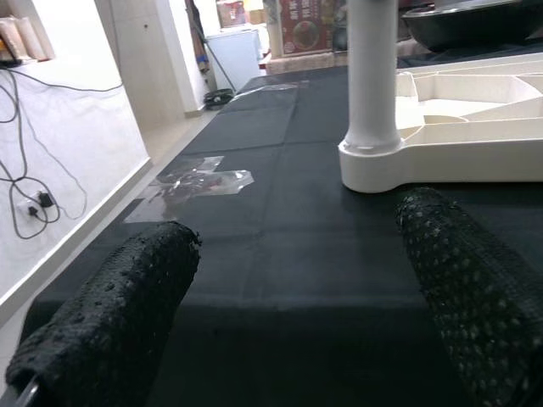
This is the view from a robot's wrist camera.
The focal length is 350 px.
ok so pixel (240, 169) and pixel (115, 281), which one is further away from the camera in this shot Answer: pixel (240, 169)
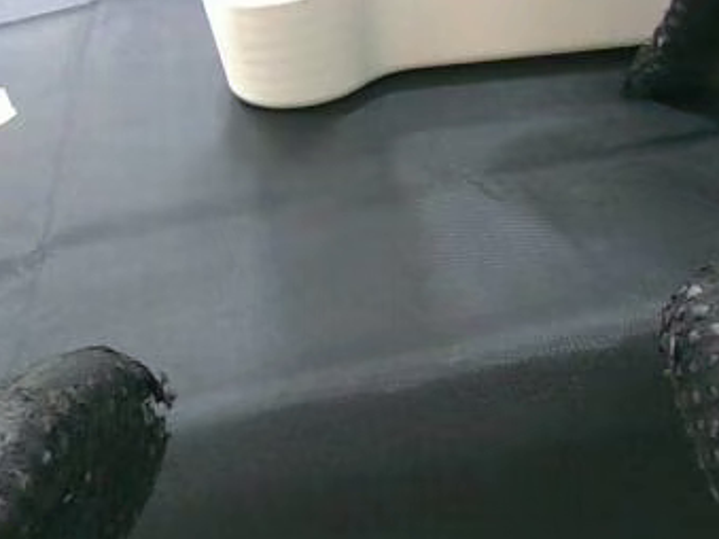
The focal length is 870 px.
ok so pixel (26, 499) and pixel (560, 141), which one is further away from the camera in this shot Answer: pixel (560, 141)
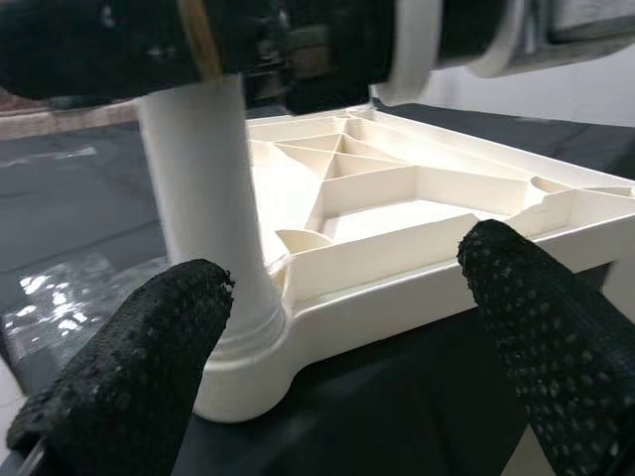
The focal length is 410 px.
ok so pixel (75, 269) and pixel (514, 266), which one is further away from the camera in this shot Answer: pixel (75, 269)
